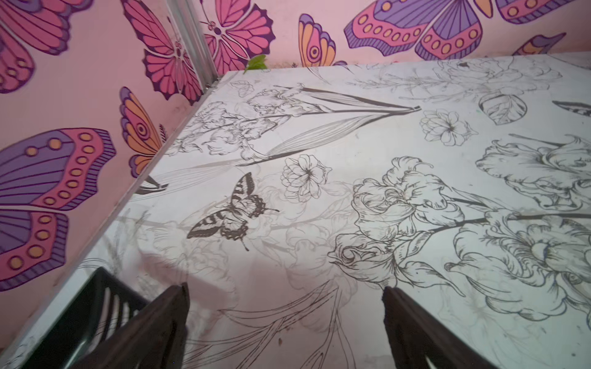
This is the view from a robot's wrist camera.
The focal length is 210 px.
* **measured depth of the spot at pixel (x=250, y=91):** 0.369m
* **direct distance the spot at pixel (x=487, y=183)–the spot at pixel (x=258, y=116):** 0.275m
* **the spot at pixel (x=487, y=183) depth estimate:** 0.190m
